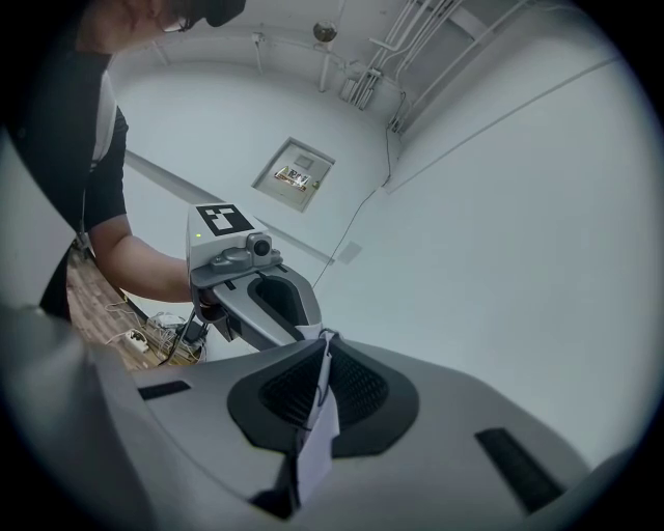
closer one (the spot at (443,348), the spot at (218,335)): The spot at (443,348)
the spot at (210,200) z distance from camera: 112.7 centimetres
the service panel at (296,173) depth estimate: 119.0 centimetres
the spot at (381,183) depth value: 129.8 centimetres
